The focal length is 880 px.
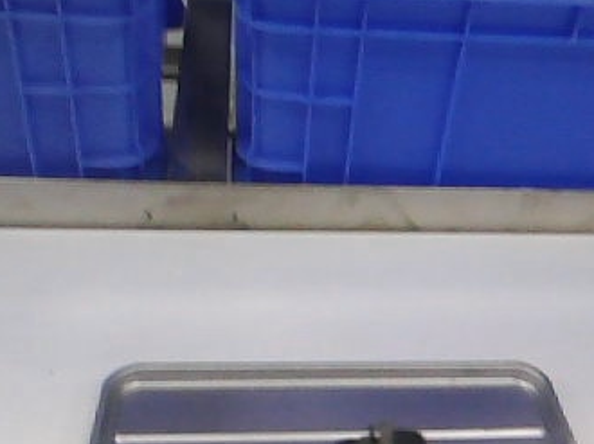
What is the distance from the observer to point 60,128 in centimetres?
58.1

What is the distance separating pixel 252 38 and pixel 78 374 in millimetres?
223

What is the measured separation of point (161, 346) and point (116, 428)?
0.232 feet

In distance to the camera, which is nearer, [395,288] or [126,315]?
[126,315]

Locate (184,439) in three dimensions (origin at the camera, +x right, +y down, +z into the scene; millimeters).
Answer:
(-55, 107, 438)

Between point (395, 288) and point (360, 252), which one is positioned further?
point (360, 252)

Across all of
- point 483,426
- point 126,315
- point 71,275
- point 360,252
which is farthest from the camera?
point 360,252

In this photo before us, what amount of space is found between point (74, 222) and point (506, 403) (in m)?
0.315

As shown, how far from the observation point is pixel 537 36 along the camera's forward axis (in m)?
0.546

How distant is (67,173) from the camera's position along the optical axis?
60.4 cm

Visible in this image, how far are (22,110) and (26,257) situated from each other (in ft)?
0.301

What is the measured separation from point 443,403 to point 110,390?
17.4 cm

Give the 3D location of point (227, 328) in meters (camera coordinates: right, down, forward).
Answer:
(-0.040, 0.062, 0.521)

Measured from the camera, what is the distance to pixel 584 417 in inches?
18.33

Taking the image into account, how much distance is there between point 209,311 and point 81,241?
11.5 cm

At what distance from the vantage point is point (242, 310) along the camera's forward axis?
537 mm

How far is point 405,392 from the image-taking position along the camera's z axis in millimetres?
473

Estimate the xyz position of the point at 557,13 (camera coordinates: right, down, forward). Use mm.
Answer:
(158, -127, 536)

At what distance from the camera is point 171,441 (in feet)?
1.433

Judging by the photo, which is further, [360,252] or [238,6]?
[360,252]

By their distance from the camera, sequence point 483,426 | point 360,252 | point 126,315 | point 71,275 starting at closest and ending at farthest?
point 483,426
point 126,315
point 71,275
point 360,252

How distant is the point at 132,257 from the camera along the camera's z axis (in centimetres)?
58.1

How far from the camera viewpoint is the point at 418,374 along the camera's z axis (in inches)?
18.99
